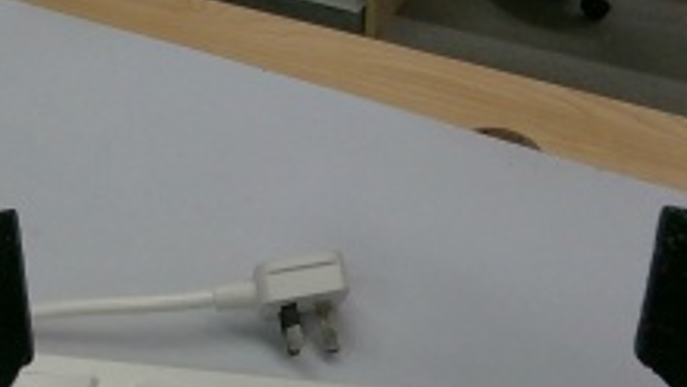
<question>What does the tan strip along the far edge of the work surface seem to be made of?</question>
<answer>Wood or wood-effect material</answer>
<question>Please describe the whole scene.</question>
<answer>A white plug on a white cable lies on a pale sheet covering a light wooden table, with its prongs pointing towards the camera. Dark gripper fingers show at the left and right edges, and part of another white object is visible at the bottom left. Beyond the table is a darker floor area.</answer>
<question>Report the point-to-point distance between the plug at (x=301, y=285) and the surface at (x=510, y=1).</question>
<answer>Between the plug at (x=301, y=285) and the surface at (x=510, y=1), the distance is 1701 mm.</answer>
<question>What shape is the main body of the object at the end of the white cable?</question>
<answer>It is a roughly rectangular block with rounded edges.</answer>
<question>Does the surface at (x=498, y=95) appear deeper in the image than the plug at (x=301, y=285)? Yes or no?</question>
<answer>Yes.</answer>
